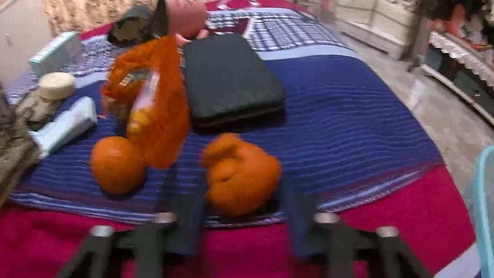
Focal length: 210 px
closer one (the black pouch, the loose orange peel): The loose orange peel.
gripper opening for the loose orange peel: 0.043 m.
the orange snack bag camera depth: 0.105 m.
